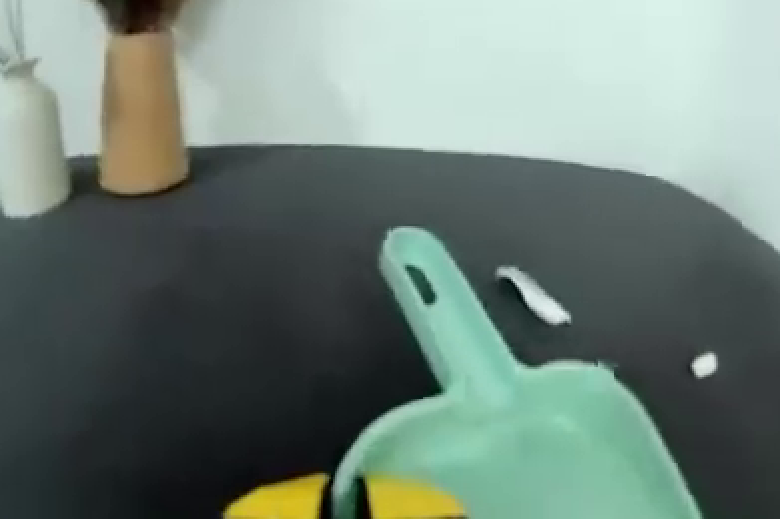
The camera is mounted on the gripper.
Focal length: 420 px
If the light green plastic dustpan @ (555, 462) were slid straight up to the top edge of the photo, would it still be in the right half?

yes

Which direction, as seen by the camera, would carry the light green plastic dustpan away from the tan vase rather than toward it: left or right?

right

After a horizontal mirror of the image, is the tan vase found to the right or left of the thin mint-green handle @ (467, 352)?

right

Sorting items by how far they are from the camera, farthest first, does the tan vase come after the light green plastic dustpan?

no

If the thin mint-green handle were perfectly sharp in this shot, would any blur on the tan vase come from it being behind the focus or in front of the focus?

behind the focus

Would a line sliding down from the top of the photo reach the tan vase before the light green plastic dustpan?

yes

